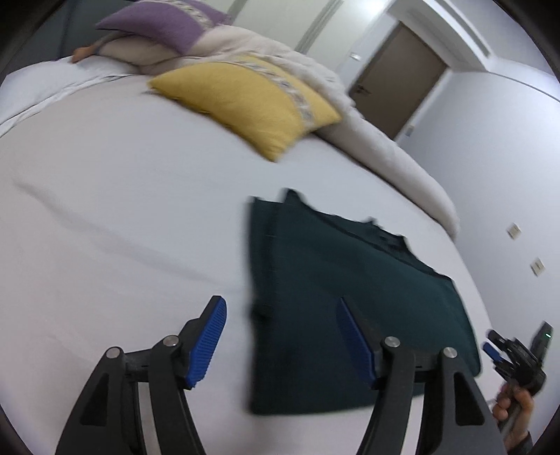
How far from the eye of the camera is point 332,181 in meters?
0.441

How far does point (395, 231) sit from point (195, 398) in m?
0.476

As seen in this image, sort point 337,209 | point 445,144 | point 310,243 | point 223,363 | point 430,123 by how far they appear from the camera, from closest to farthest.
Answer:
point 223,363 → point 310,243 → point 337,209 → point 445,144 → point 430,123

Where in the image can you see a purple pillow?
(164, 25)

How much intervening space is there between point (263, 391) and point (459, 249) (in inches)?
63.72

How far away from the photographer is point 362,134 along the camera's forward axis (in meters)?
0.587

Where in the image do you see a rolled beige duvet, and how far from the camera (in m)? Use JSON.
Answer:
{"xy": [385, 154], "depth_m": 0.609}

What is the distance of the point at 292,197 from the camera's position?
0.954 feet

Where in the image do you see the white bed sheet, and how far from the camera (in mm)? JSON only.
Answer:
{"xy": [122, 209], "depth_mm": 167}

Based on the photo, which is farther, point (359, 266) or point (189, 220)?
point (359, 266)

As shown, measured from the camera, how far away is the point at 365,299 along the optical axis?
0.220m

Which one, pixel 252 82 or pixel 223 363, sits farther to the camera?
pixel 252 82

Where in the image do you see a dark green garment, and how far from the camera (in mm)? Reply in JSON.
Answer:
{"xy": [356, 272], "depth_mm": 244}

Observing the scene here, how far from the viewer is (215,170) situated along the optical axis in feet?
0.898

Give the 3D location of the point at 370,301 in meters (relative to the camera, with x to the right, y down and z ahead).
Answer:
(0.102, 0.070, 0.221)

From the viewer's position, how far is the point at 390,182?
26.47 inches

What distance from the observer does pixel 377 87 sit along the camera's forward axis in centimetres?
170.2

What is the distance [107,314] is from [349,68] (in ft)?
8.146

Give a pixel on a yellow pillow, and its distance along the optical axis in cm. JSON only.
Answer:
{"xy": [252, 102], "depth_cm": 35.9}

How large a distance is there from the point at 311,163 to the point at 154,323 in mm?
428

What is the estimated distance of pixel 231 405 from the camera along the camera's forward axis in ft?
0.368

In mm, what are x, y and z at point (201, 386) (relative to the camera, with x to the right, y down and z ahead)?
(-54, 100, 113)
